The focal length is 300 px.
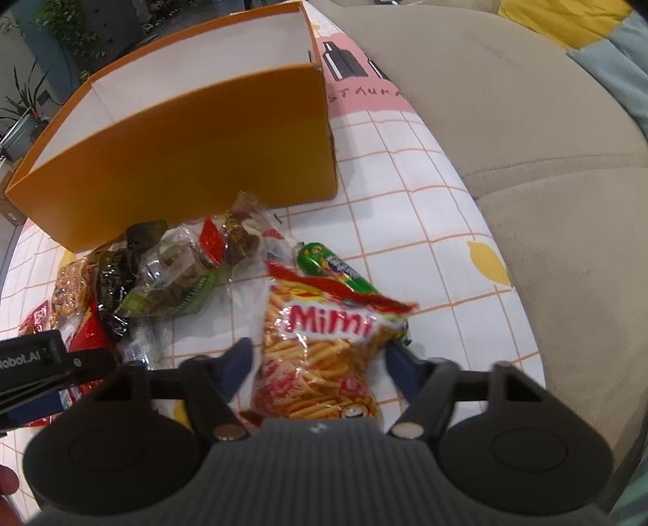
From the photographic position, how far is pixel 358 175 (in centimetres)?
24.4

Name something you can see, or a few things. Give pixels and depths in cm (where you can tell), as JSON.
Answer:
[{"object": "beige sofa", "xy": [546, 170], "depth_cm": 24.6}, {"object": "orange Mimi chips bag", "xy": [324, 352], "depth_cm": 12.0}, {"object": "green pack", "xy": [335, 271]}]

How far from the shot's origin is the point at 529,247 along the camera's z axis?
213 millimetres

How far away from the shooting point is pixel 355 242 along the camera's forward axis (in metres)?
0.214

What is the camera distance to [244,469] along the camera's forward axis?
44 millimetres

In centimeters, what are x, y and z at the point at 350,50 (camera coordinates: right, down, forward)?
(4.7, -34.3, 37.6)

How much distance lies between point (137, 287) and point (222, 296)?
0.206 feet

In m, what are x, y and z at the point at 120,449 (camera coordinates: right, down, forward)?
(-0.040, 0.035, 0.043)

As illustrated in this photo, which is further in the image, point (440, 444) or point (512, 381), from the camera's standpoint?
point (512, 381)

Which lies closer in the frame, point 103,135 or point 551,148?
point 103,135

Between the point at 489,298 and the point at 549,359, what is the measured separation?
0.242 feet

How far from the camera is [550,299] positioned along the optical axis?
19.0 cm

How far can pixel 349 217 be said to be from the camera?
225 mm

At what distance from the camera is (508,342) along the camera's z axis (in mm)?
167

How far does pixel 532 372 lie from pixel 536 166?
223mm

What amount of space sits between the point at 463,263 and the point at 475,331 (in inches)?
1.94

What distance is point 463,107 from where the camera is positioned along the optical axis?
298 millimetres

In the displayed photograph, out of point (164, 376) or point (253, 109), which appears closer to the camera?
point (164, 376)
